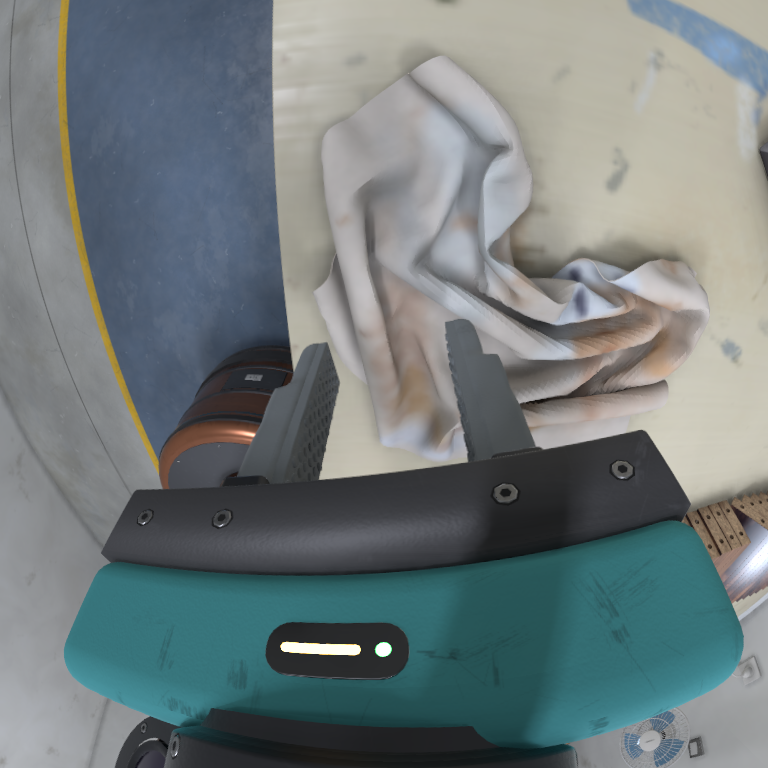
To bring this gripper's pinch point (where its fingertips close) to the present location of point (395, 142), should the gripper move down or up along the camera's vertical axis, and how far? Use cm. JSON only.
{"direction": "up", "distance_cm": 9.0}

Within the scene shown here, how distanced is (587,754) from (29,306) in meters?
3.592

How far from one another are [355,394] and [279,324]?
977mm

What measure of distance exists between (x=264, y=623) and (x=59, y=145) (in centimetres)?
149.2

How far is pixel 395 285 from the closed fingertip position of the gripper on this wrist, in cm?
4.4

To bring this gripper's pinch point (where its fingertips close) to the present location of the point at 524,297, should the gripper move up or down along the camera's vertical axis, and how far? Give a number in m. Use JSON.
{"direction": "up", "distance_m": 0.025}

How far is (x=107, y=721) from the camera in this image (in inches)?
59.78

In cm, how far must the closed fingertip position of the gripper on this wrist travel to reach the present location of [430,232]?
5.6

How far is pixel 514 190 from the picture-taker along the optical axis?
14.2 centimetres

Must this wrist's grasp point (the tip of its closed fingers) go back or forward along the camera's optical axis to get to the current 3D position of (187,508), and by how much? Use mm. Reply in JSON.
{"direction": "back", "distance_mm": 84}

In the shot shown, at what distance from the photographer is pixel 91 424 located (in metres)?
1.418

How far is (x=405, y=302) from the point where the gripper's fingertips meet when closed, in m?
0.045

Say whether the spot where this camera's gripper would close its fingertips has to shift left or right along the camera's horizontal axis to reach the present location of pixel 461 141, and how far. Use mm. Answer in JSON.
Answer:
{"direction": "right", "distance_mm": 31}

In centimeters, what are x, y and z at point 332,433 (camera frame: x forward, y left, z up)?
(23.9, 3.2, -3.1)

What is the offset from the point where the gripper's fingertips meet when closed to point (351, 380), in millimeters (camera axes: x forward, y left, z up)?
(65, 21, -10)

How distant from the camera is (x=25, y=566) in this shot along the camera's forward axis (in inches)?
53.34

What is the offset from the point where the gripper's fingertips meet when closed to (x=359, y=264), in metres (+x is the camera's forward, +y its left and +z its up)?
(0.005, 0.013, 0.038)

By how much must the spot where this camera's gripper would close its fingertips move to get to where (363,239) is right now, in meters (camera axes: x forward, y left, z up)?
(0.002, 0.011, 0.048)

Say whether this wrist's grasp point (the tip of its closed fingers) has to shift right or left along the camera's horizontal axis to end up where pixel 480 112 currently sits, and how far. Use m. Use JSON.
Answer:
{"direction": "right", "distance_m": 0.034}

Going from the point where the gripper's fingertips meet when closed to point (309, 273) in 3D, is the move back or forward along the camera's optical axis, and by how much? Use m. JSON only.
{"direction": "forward", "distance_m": 0.030}
